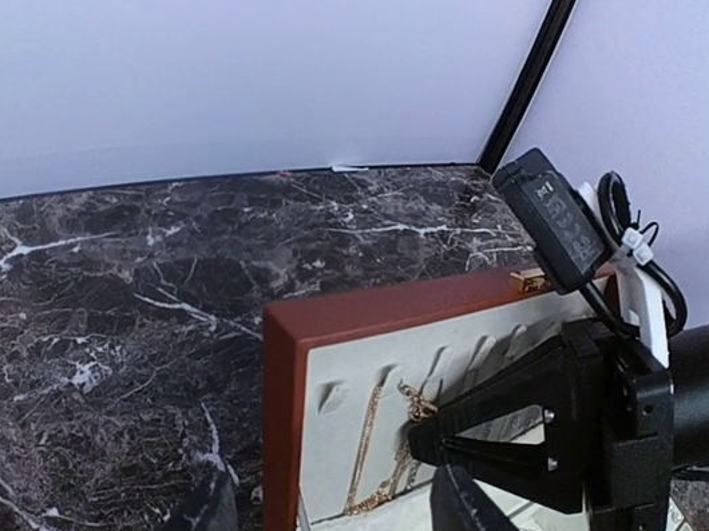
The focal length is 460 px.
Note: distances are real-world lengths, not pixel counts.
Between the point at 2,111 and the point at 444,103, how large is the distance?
0.641 m

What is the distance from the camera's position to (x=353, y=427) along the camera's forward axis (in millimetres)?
168

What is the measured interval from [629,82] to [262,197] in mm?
620

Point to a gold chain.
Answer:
[364, 442]

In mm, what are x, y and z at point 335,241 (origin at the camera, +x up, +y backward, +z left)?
(28, -526, 22)

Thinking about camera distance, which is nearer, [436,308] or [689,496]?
[436,308]

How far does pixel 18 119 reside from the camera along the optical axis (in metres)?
0.374

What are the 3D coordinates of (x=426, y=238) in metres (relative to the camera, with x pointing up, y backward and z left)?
(0.034, -0.587, -0.092)

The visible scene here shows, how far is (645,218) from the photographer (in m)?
0.657

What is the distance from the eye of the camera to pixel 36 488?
22.7 cm

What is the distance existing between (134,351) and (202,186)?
0.249 meters

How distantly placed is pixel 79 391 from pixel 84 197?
0.248 metres

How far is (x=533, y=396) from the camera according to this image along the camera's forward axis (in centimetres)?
16.1

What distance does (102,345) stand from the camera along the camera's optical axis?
0.328 m

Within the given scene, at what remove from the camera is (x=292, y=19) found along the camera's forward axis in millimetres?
483

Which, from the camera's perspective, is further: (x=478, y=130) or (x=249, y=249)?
(x=478, y=130)

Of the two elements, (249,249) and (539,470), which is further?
(249,249)

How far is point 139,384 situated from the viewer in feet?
1.038
